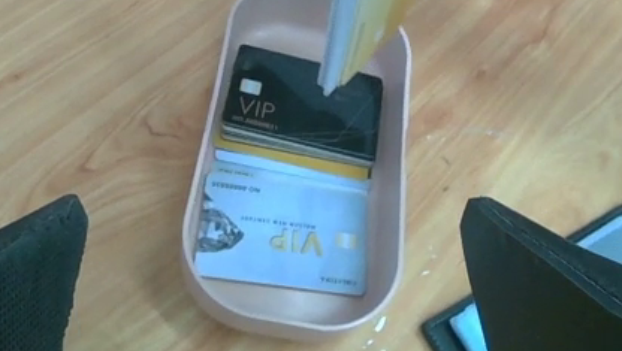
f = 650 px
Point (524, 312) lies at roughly 12 cm from the camera.
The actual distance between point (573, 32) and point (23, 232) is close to 42 cm.
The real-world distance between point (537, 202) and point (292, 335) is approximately 17 cm.
